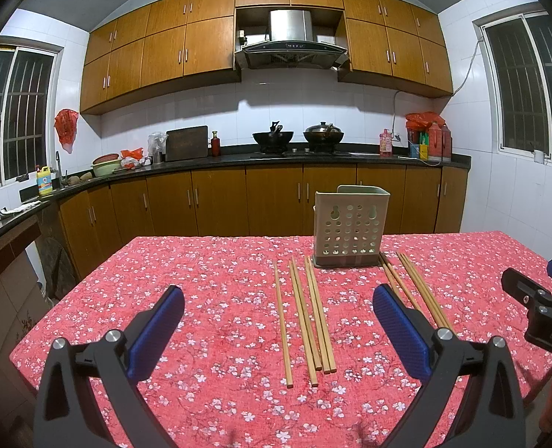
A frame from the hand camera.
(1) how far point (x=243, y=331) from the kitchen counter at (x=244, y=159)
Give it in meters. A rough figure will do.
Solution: 1.36m.
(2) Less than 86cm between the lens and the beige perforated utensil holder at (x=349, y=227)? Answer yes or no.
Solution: Yes.
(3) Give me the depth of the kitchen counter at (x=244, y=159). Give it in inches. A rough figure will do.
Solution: 59in.
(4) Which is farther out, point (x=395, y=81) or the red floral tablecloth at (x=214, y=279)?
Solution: Point (x=395, y=81).
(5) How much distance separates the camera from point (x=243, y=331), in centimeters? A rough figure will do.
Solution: 27cm.
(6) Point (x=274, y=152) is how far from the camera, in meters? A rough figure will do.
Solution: 1.68m.
